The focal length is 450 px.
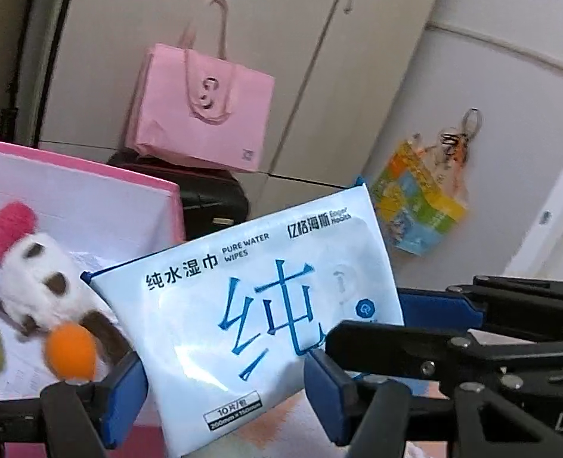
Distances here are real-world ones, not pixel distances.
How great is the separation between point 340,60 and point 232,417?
1225mm

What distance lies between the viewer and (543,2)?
920 millimetres

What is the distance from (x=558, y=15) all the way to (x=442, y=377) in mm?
1171

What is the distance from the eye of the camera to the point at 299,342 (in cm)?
16.3

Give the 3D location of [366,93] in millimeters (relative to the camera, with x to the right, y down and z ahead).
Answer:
(271, -421, 1329)

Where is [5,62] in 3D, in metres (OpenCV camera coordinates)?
(-0.756, -0.488, 1.015)

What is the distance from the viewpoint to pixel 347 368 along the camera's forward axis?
149 millimetres

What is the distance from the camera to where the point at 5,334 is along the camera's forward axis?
0.308 meters

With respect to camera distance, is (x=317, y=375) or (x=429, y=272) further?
(x=429, y=272)

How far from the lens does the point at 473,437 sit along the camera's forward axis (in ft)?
0.237

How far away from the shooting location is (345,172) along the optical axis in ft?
4.844

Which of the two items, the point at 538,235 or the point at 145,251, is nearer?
the point at 145,251

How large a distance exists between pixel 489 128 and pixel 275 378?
112.5 centimetres

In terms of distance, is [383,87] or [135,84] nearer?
[135,84]

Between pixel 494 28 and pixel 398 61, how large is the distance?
0.342 meters

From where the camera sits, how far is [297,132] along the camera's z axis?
1305 millimetres

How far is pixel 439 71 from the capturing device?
1.261 m

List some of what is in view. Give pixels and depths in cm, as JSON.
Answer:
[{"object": "white plush toy", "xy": [46, 276], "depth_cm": 30.4}, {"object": "pink box", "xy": [75, 168], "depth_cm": 39.5}]
